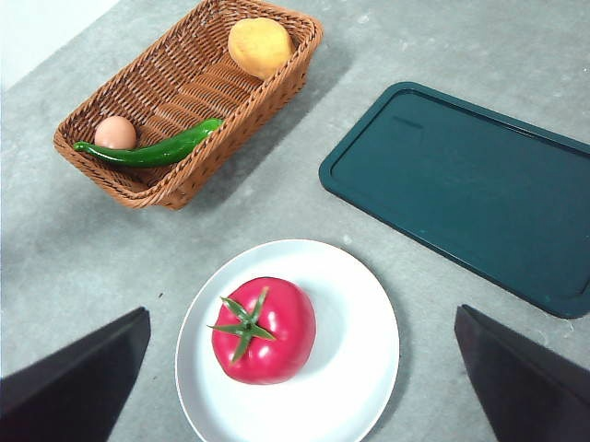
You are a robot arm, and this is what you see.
> From the fingertips, how would one move along the gripper's axes to arrive at the plate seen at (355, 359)?
Travel 41mm right, 151mm down and 163mm forward.
> How far is the green chili pepper laterally from where the fingertips are?
165mm left to line up with the green chili pepper.
> In the left-right direction, how far is the egg from the fingers?
About 211mm left.
> Does the dark green flat tray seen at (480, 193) appear on the right-hand side relative to the gripper?
yep
> Estimate the distance between the fingertips and the matte orange fruit.
I'd put it at 406mm.
